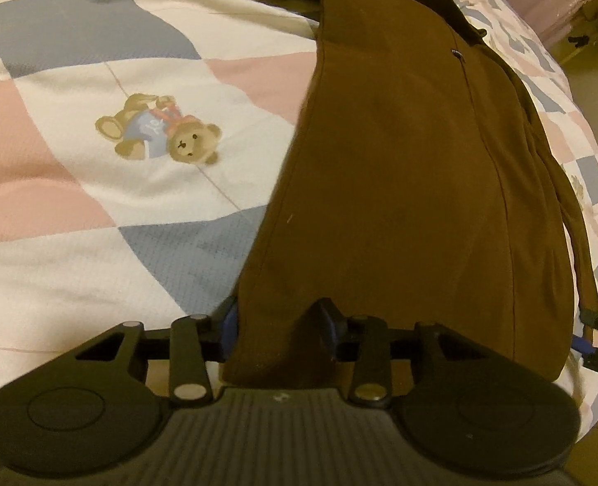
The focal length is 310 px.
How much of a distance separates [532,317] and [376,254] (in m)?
0.222

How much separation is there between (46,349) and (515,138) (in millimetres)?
501

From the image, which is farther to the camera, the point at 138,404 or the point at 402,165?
the point at 402,165

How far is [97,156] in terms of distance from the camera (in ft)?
0.429

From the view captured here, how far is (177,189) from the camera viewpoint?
146 millimetres

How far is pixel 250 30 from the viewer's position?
0.196 metres

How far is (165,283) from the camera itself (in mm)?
133

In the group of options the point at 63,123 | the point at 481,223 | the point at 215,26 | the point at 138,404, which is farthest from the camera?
the point at 481,223

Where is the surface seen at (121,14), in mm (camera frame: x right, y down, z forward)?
(-129, -168, 148)

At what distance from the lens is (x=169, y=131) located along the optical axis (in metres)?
0.150

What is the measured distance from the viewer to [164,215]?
0.462ft

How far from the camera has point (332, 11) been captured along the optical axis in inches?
9.25

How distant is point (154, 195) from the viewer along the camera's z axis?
0.463ft

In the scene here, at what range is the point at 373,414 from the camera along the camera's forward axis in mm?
55

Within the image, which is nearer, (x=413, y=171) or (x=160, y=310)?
(x=160, y=310)

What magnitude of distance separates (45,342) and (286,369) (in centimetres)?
11.9

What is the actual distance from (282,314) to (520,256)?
256 mm

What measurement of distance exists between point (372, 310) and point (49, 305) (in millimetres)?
171

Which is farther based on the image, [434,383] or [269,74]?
[269,74]

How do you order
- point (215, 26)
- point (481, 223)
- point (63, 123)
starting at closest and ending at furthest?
point (63, 123), point (215, 26), point (481, 223)

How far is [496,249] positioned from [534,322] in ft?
0.363

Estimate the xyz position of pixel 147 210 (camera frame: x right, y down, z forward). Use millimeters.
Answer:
(-75, -16, 138)

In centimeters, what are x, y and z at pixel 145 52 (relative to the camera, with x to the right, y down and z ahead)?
(-9.9, -12.5, 15.3)
